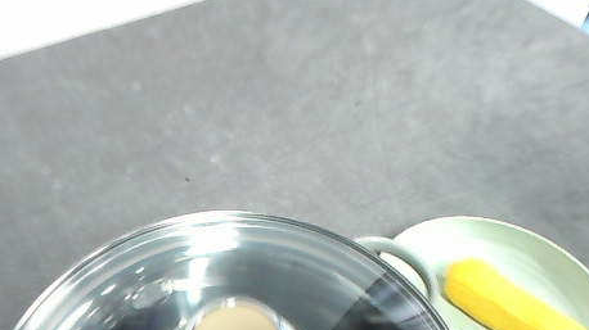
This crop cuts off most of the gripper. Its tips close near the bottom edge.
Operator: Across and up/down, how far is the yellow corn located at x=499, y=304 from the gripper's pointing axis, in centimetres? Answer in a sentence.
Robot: The sideways and vertical offset from the gripper's axis to the yellow corn located at x=499, y=304 is 19.1 cm right and 16.5 cm down.
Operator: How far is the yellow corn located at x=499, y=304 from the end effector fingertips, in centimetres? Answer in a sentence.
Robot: The straight-line distance between the gripper tips and the yellow corn located at x=499, y=304 is 38.4 cm.
